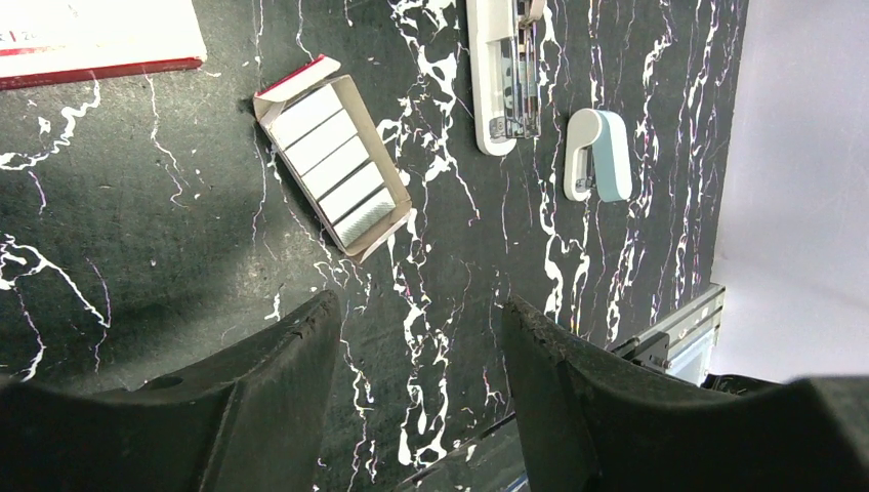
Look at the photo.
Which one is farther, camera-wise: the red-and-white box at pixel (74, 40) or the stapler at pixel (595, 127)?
The stapler
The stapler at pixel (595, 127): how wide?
4.2 cm
